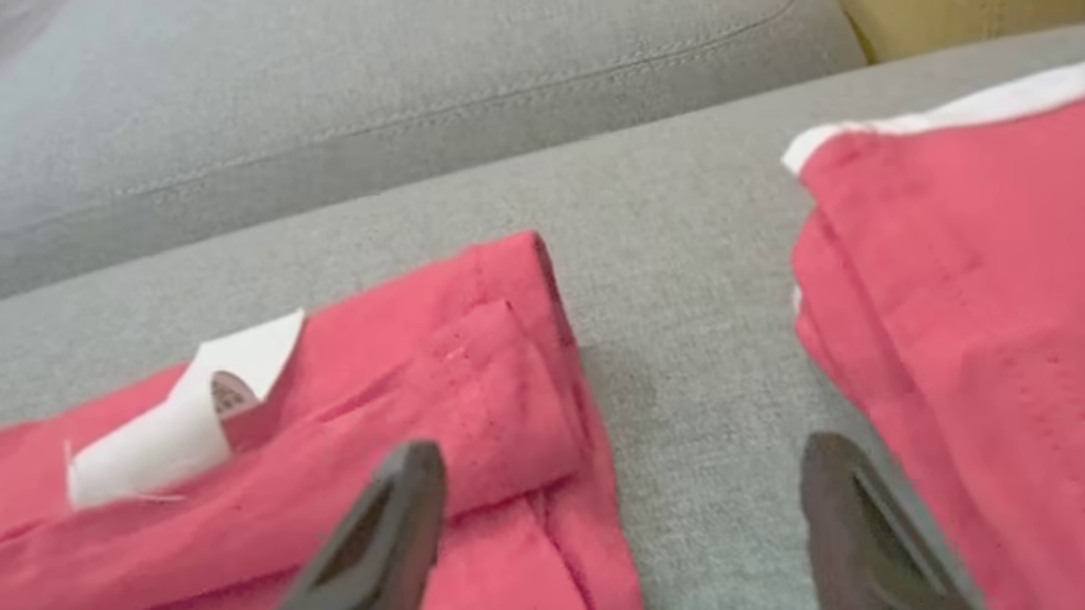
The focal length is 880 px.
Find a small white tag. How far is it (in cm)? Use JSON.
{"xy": [167, 447], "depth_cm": 14.7}
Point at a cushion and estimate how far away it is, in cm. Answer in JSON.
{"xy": [660, 205], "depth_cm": 23.8}
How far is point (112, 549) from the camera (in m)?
0.143
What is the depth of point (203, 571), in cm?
14.3
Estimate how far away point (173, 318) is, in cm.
24.4
